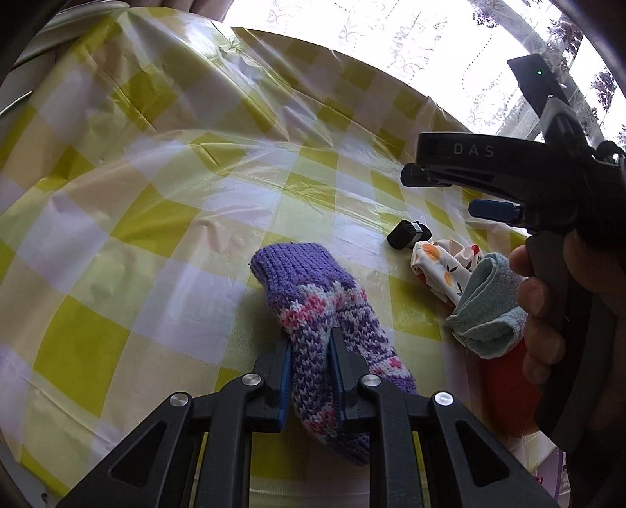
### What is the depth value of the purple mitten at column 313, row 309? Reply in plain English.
Relative to the camera, the purple mitten at column 313, row 309 sits at a depth of 0.109 m.

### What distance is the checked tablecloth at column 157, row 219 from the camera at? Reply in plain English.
The checked tablecloth at column 157, row 219 lies at roughly 0.153 m from the camera.

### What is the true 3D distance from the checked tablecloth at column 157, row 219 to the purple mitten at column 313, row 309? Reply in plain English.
As the crow flies, the checked tablecloth at column 157, row 219 to the purple mitten at column 313, row 309 is 0.137 m.

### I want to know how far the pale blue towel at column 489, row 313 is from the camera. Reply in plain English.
The pale blue towel at column 489, row 313 sits 0.154 m from the camera.

